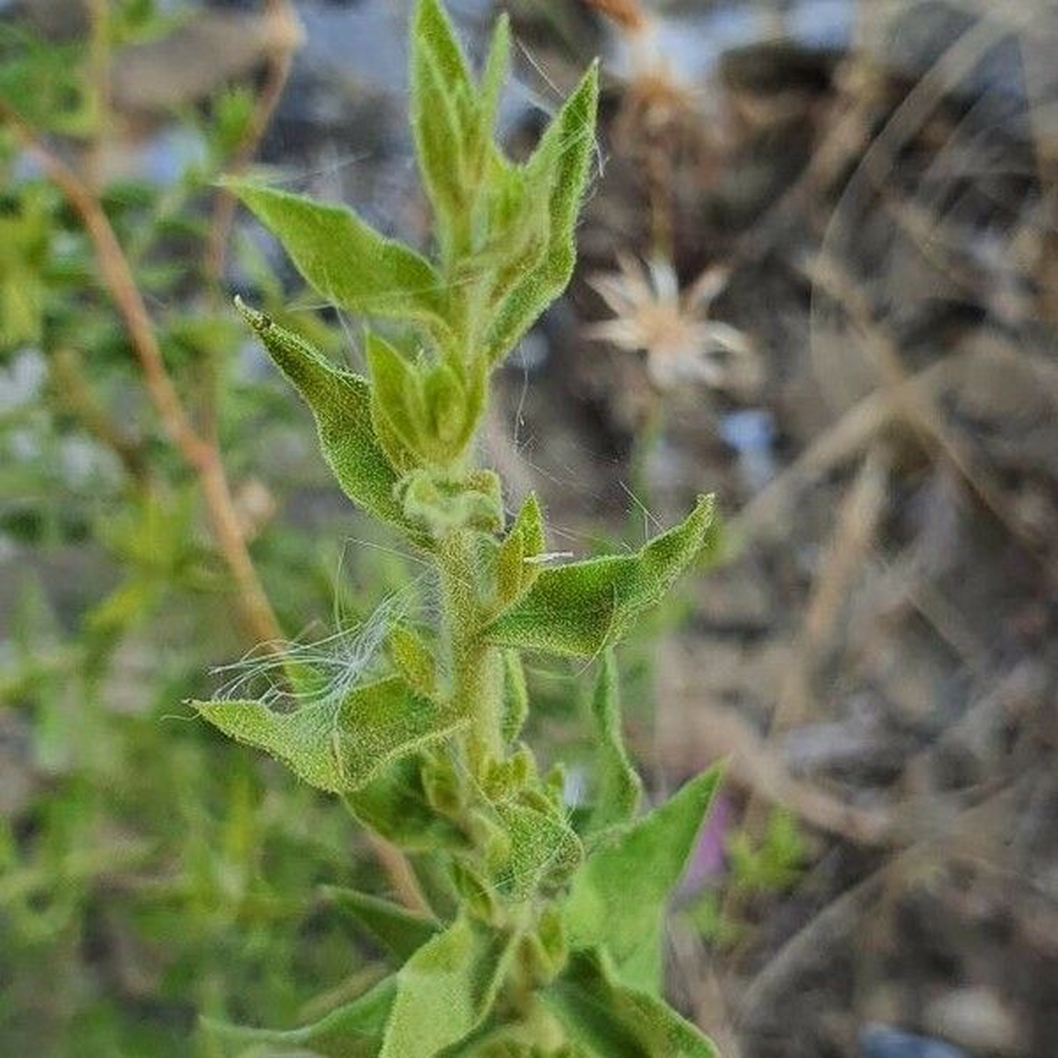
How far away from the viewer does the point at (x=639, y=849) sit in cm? 17.3 cm
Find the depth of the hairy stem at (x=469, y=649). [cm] 15.1 cm
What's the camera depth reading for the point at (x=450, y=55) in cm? 14.2 cm
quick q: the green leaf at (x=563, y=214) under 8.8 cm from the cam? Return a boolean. False
